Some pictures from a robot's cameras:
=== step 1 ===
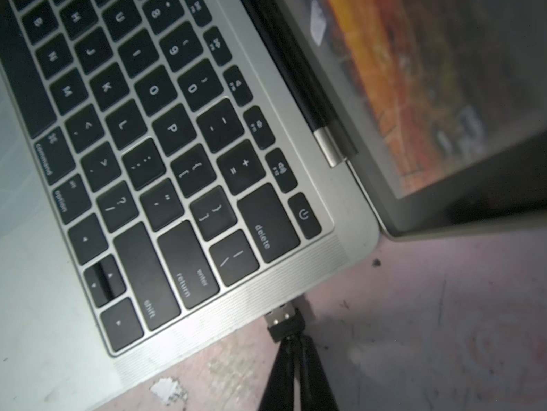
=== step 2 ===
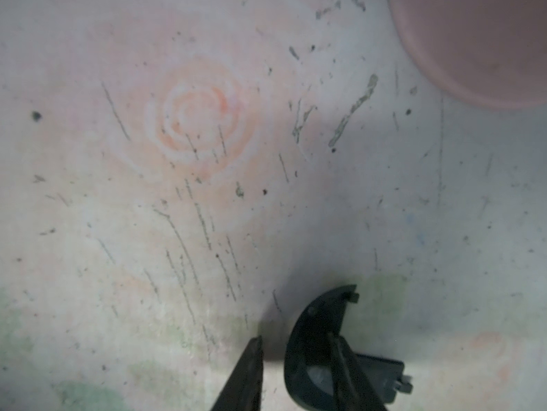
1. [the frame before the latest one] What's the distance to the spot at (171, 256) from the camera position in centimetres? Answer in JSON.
{"answer_cm": 10.1}
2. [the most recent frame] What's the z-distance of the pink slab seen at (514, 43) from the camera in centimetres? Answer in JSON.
{"answer_cm": 6.3}
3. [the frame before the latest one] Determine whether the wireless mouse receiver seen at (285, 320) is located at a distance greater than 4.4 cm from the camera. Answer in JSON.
{"answer": true}
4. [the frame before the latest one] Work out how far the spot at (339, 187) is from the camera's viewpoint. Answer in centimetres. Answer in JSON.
{"answer_cm": 9.2}
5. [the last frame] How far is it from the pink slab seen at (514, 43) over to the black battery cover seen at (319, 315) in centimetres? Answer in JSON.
{"answer_cm": 10.3}
